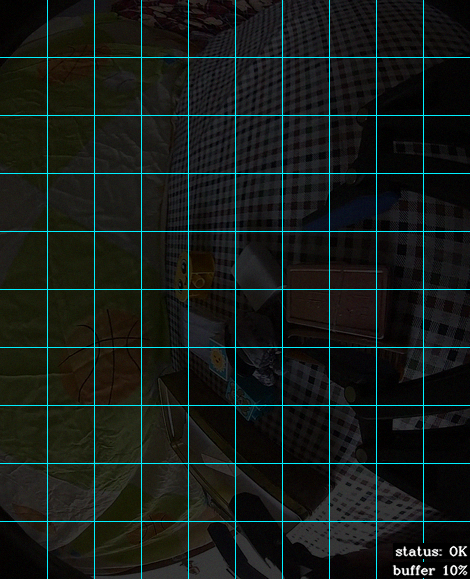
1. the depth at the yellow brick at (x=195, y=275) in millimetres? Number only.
245
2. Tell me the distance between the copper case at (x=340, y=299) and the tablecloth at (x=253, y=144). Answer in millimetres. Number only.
171
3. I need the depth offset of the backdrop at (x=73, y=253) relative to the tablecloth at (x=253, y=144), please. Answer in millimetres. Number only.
39
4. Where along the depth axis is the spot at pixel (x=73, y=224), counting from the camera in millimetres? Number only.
225
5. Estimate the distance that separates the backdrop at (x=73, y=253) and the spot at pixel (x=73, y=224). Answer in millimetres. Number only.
38
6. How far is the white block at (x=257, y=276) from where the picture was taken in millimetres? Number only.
175
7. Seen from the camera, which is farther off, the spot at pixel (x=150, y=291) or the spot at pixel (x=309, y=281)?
spot at pixel (x=150, y=291)
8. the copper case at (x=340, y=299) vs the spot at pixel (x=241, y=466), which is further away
spot at pixel (x=241, y=466)
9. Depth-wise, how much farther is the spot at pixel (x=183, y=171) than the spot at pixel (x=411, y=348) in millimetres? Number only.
187
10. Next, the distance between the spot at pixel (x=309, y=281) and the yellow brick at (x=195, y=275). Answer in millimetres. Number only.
143
